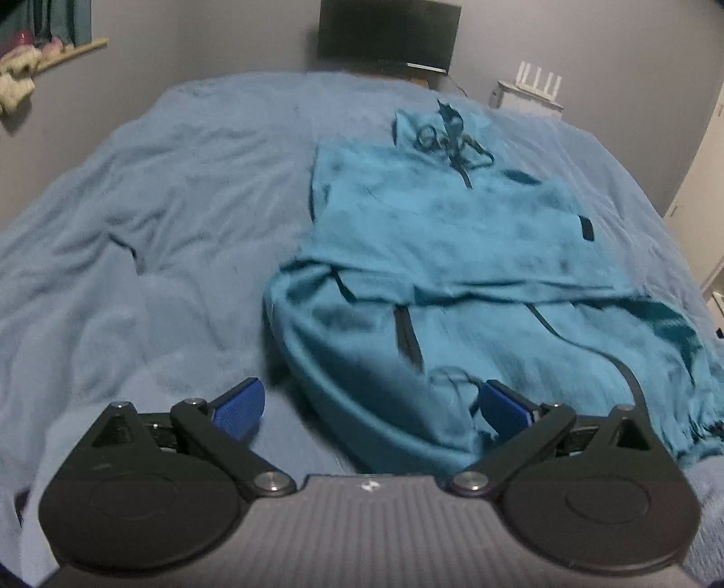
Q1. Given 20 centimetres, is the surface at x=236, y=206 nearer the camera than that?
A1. no

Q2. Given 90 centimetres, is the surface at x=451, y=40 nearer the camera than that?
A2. no

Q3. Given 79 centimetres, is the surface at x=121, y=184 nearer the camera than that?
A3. yes

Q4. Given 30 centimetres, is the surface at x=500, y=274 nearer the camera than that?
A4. no

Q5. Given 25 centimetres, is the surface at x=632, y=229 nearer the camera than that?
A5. no

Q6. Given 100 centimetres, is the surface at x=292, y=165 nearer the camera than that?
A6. yes

